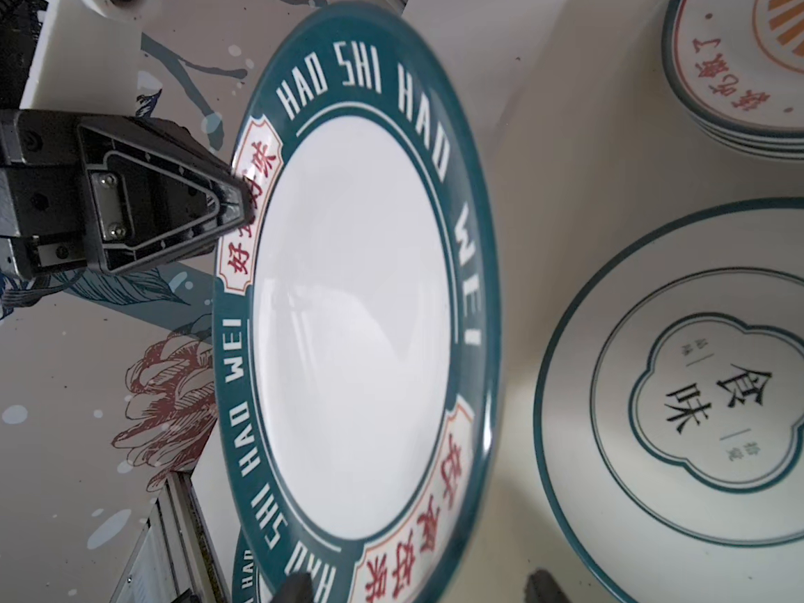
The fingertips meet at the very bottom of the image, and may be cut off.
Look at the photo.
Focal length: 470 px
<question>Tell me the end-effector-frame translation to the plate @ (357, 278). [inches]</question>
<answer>left by 0.7 inches, up by 1.3 inches, forward by 3.1 inches</answer>
